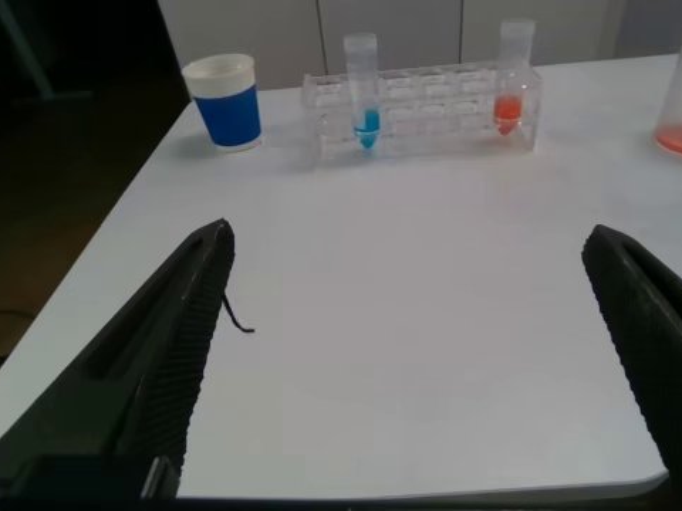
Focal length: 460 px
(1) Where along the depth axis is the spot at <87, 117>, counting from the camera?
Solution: 112.7 inches
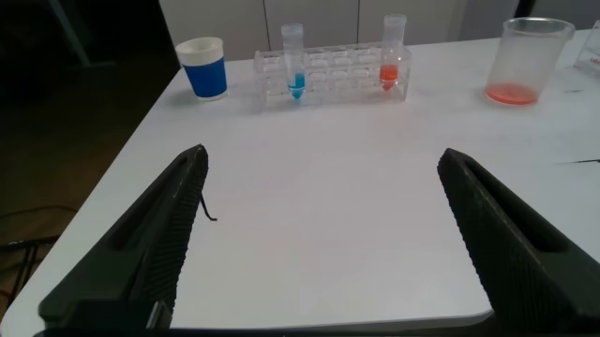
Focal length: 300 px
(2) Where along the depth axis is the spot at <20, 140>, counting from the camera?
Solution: 82.3 inches
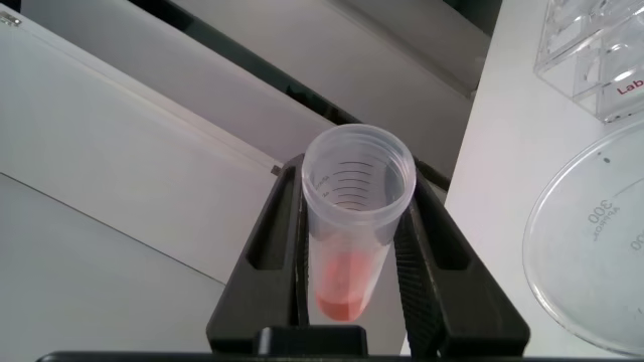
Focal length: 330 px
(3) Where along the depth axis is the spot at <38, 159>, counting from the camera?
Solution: 35.3 inches
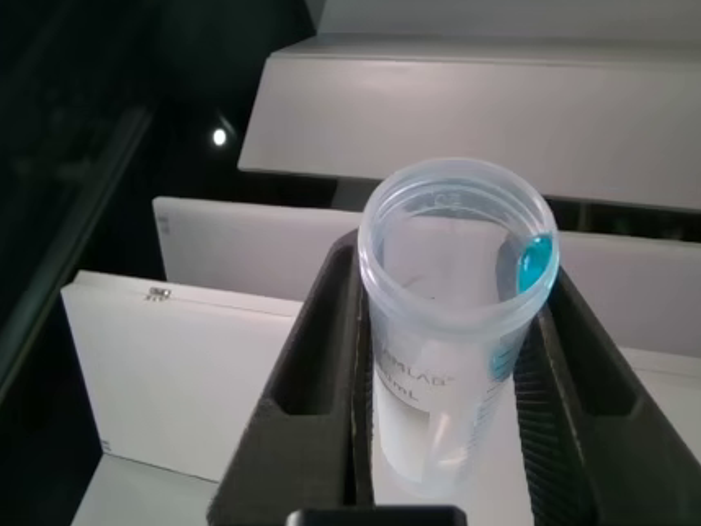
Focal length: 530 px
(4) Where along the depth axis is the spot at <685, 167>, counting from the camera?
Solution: 51.3 inches
